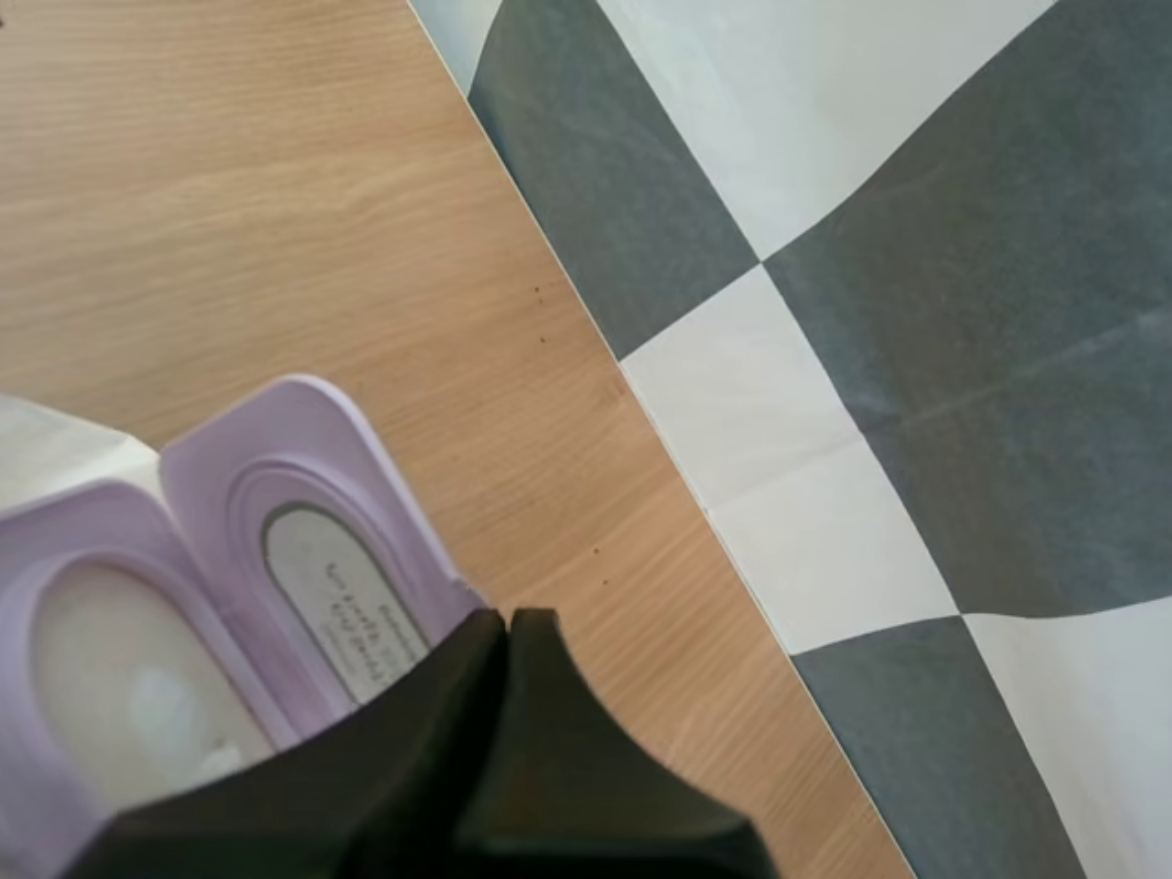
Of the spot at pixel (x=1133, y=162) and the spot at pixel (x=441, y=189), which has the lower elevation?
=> spot at pixel (x=441, y=189)
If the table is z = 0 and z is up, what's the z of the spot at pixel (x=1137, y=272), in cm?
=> 18.4
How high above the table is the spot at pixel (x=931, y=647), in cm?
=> 6.4
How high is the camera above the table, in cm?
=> 24.3
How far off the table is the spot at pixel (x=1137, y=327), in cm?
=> 17.8
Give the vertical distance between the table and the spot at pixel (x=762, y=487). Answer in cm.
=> 3.1
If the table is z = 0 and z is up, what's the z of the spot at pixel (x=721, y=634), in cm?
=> 0.0
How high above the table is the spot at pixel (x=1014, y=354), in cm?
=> 14.7
